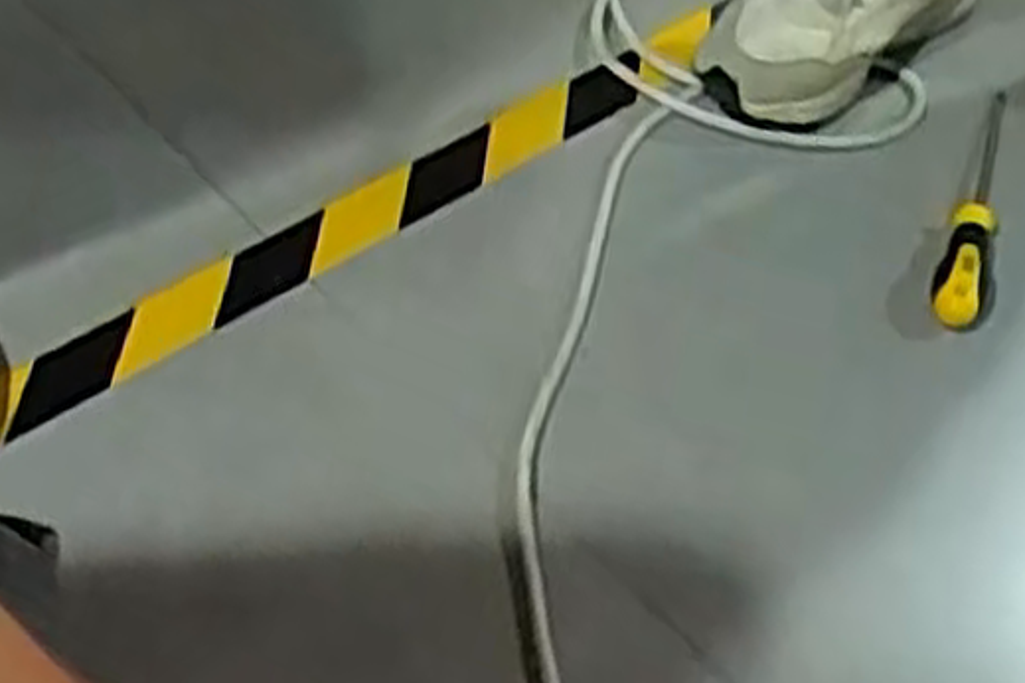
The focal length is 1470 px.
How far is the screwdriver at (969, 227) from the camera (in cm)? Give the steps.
Edges: (993, 95), (974, 330)
Actual span across the line of sight ≈ 16.2 cm
Apparent span = √((993 − 974)² + (330 − 95)²) = 236 px
Distance = focal length × actual span ÷ apparent span = 1470 × 16.2 ÷ 236 = 100.9 cm
